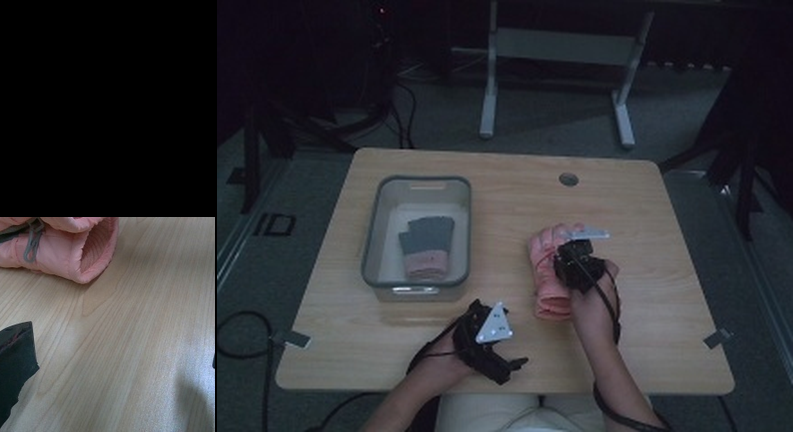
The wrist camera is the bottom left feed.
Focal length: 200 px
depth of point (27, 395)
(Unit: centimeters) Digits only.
11.1
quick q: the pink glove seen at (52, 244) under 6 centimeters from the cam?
no
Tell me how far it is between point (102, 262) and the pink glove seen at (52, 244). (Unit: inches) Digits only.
1.7
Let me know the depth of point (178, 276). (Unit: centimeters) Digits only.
15.6
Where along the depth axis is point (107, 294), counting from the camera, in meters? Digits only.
0.151
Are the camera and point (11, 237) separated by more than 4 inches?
yes
